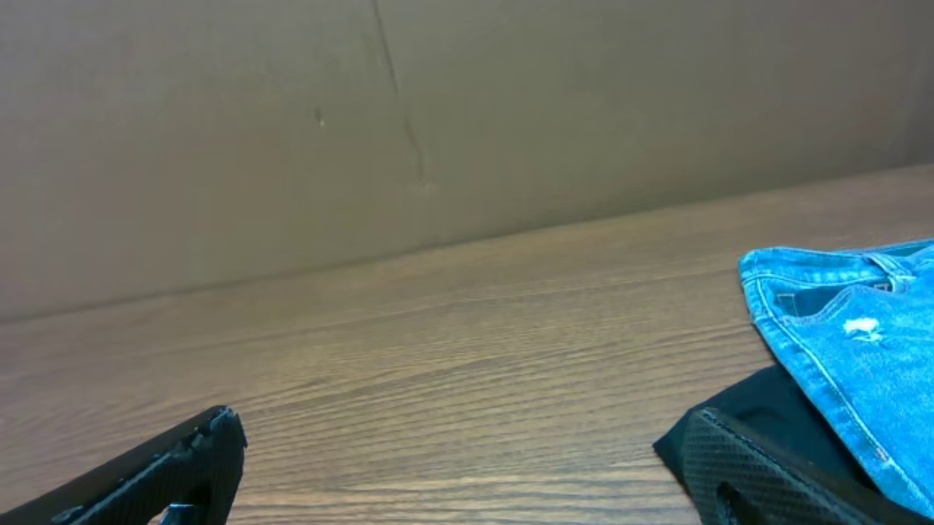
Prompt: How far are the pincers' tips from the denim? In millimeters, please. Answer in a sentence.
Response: Measured at the fingertips, my distance to the denim is 354 mm.

